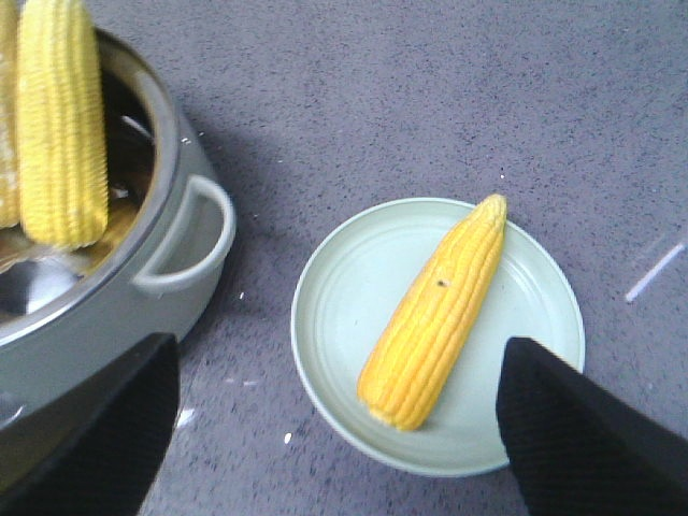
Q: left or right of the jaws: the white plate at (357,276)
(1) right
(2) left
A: (1)
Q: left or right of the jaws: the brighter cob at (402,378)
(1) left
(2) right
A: (2)
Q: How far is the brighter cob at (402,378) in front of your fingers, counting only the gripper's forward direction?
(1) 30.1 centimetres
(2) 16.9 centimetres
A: (2)
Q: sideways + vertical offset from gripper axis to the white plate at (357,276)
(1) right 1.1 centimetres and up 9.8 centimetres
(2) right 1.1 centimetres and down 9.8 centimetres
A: (2)
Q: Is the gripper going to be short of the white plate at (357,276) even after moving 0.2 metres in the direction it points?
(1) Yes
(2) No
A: (1)
